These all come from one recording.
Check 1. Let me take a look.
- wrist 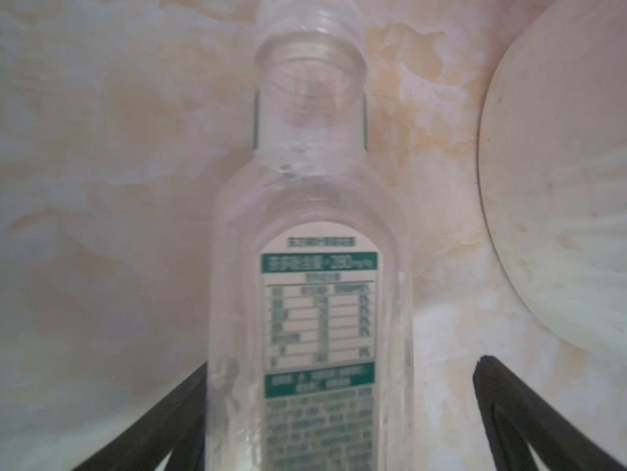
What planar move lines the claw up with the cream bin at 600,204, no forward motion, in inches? right: 3.6 inches, up: 2.0 inches
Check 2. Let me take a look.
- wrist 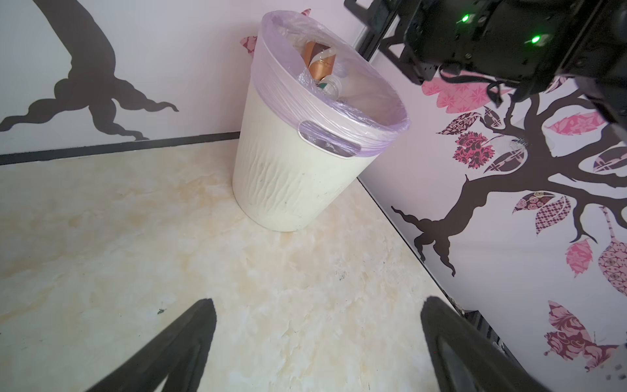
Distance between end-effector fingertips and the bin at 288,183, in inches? 10.4 inches
